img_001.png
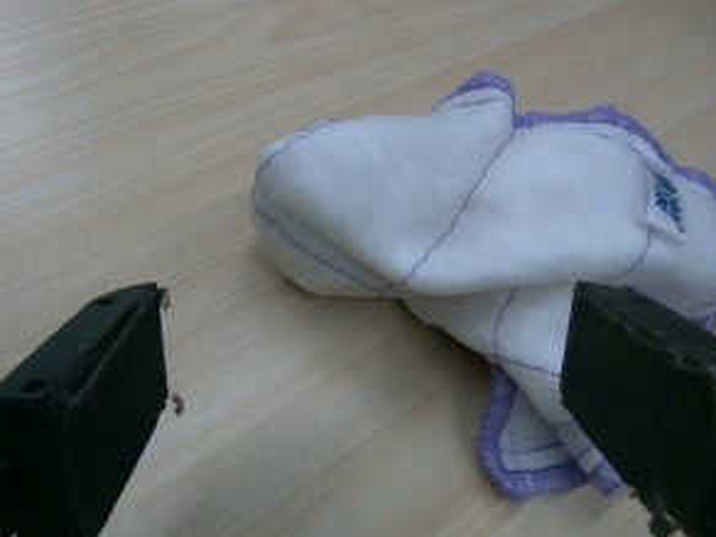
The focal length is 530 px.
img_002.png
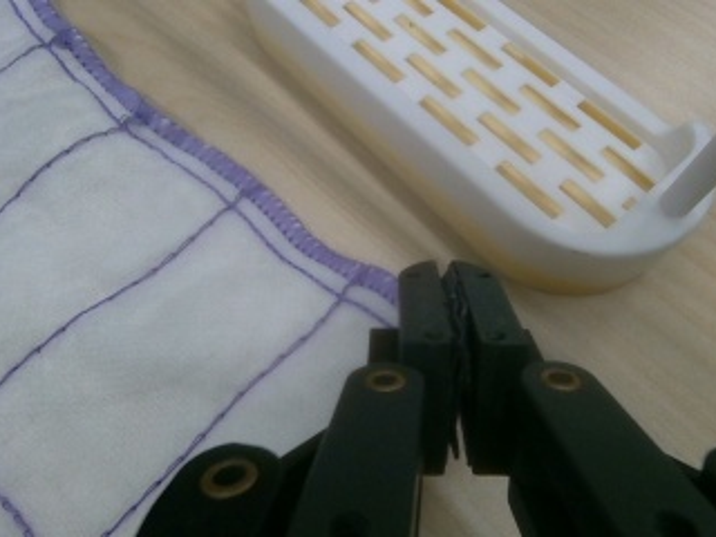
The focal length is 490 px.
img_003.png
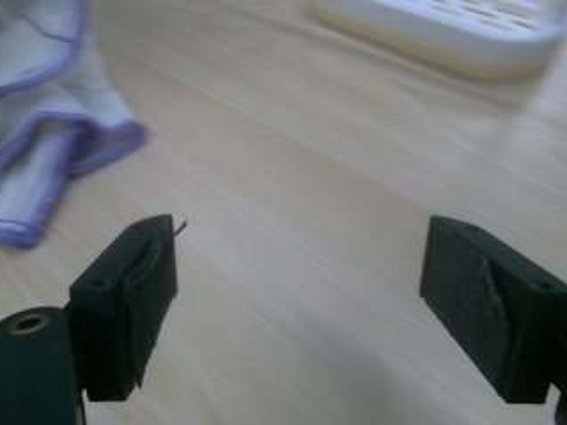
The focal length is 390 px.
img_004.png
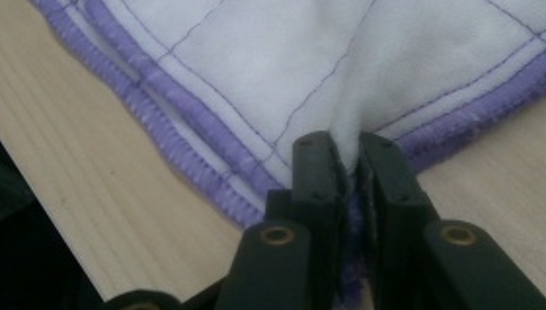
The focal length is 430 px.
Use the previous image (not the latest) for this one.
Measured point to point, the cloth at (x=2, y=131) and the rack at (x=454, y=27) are 24.9cm apart.
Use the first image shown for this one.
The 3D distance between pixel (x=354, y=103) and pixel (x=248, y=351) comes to 11.9cm.
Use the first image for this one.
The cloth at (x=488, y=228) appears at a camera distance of 13.3cm.
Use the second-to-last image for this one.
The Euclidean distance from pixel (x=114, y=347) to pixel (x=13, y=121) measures 18.5cm.
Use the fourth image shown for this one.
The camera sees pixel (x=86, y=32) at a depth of 14.2cm.
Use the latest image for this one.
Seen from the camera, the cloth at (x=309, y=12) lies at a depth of 12.4cm.
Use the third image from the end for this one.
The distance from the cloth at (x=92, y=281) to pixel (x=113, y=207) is 2.4cm.
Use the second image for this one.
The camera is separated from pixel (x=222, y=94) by 16.6cm.
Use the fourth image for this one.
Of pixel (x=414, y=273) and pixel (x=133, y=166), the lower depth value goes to pixel (x=414, y=273).
